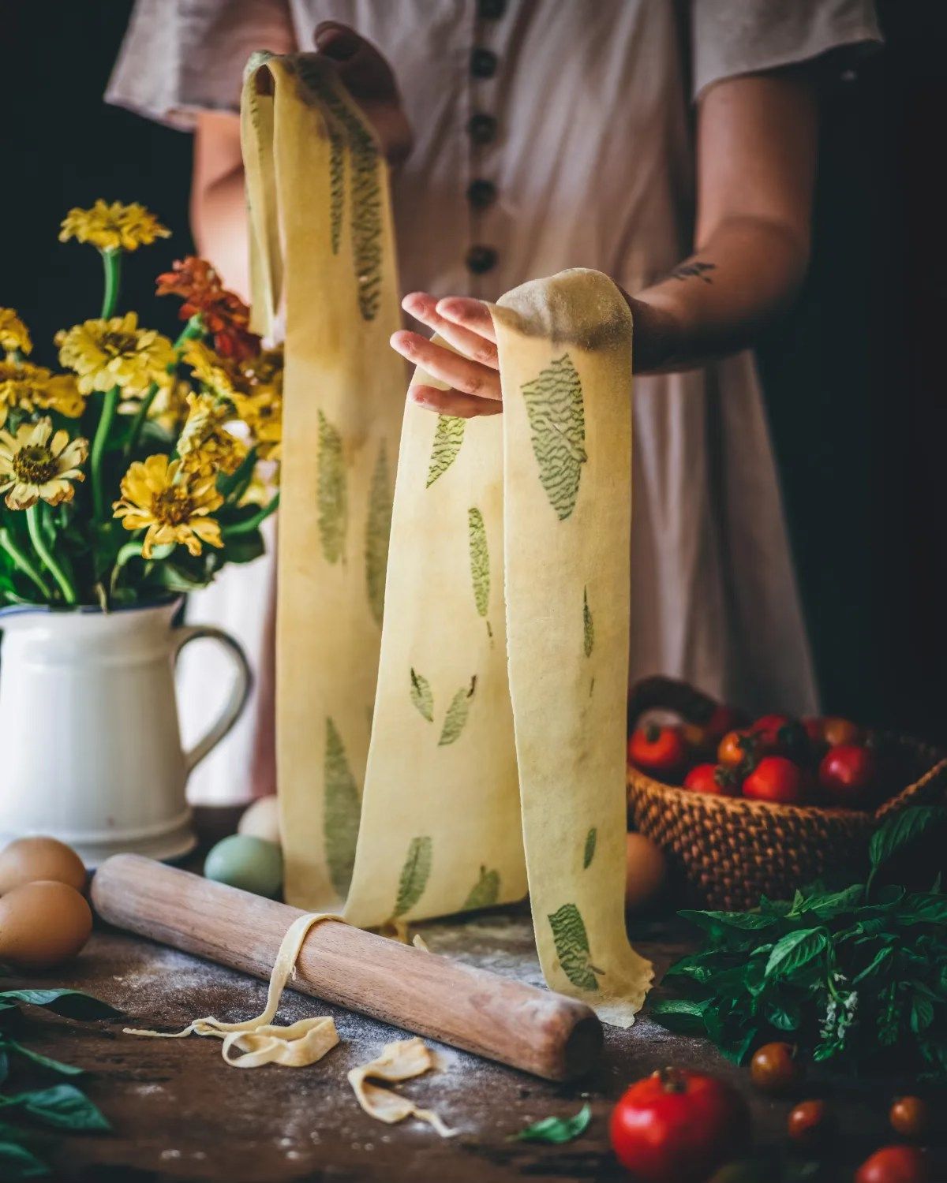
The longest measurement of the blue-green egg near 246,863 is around 0.05 m.
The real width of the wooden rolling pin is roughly 0.05 m.
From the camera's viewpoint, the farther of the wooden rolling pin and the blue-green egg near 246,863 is the blue-green egg.
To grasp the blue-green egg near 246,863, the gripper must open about 0.04 m.
